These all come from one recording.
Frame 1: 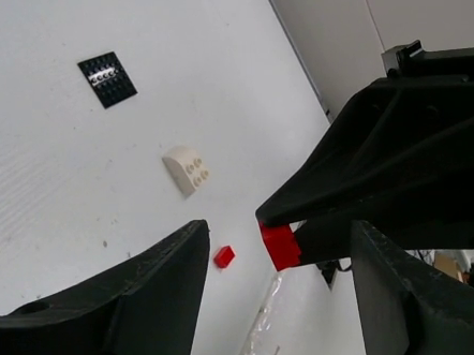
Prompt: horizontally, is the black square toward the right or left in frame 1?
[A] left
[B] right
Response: A

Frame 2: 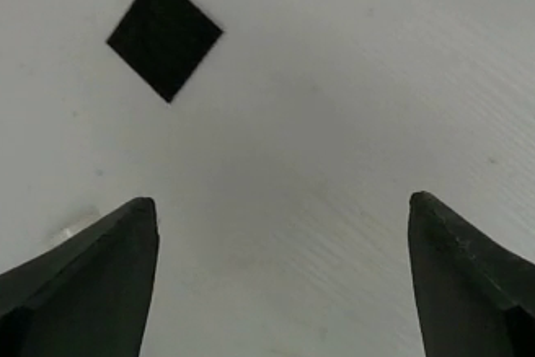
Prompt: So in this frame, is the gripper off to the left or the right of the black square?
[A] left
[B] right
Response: B

